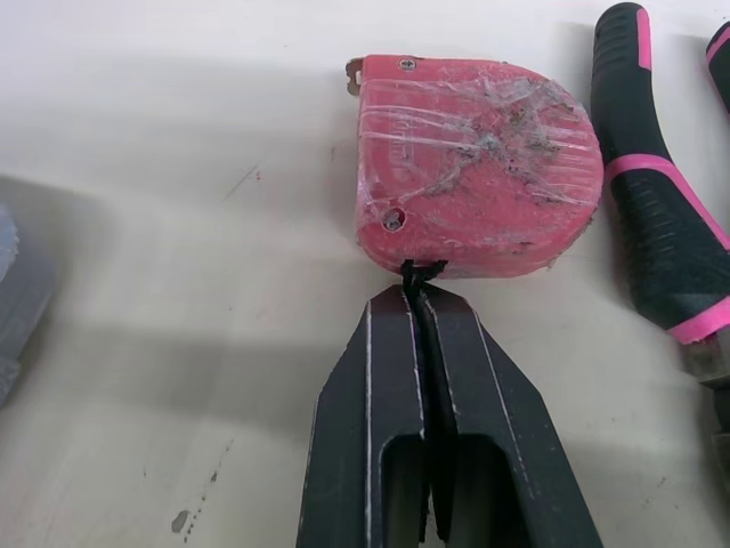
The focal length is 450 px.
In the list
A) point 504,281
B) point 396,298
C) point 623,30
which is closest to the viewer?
point 396,298

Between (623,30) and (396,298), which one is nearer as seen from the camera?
(396,298)

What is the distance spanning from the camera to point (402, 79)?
0.360 feet

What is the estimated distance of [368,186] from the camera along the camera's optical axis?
0.310 feet

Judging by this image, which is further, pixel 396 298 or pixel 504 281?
pixel 504 281

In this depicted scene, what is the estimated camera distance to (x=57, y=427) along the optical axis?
92 millimetres

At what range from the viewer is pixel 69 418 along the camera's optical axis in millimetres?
93

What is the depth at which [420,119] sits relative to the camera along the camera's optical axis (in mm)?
103

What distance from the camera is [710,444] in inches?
3.67

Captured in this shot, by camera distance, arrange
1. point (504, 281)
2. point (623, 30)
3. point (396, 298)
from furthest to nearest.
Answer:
1. point (623, 30)
2. point (504, 281)
3. point (396, 298)

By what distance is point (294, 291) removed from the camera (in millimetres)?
108

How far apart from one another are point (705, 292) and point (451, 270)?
54mm

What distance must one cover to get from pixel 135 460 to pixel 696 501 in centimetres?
11.3

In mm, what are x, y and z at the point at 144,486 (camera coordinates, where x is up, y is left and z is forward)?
(-43, 45, 88)

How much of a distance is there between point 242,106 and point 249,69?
16mm

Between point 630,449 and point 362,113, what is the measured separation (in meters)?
0.093

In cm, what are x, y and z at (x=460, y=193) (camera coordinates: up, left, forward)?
(1.6, -1.9, 9.5)

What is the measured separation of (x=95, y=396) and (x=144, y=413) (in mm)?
12

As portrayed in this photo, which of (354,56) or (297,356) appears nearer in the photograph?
(297,356)

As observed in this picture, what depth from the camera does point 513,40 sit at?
152 mm

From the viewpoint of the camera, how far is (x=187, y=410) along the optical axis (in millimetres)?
95

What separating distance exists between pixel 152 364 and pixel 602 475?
0.320 feet

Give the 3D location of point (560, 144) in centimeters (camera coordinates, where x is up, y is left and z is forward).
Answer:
(2.8, -4.3, 10.1)
